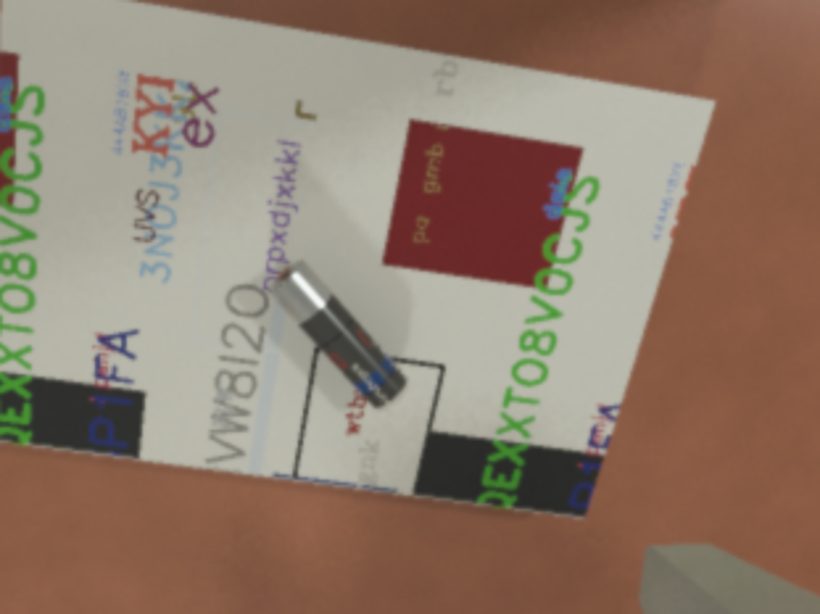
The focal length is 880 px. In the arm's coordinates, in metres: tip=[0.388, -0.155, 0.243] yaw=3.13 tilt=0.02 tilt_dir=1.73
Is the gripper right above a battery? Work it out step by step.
Battery: at (338, 333)
Spot straight below the gripper: (288, 257)
Error right in the image ≈ 0.014 m
Error up in the image ≈ -0.020 m
Image right, in the arm's axes = (cos(yaw), sin(yaw)) = (cos(3.13), sin(3.13)) = (-1.000, 0.012)
Image up, in the arm's axes = (-sin(yaw), cos(yaw)) = (-0.012, -1.000)
Move = error right × image right + error up × image up = 0.014 × (-1.000, 0.012) + (-0.020) × (-0.012, -1.000) = (-0.014, 0.020) m
New position = tip + move = (0.388, -0.155) + (-0.014, 0.020) = (0.374, -0.135) m
Distance to move = √((-0.014)² + 0.020²) = 0.024 m
Lined up (within 0.02 m)? 0.024 ≥ 0.02, so no
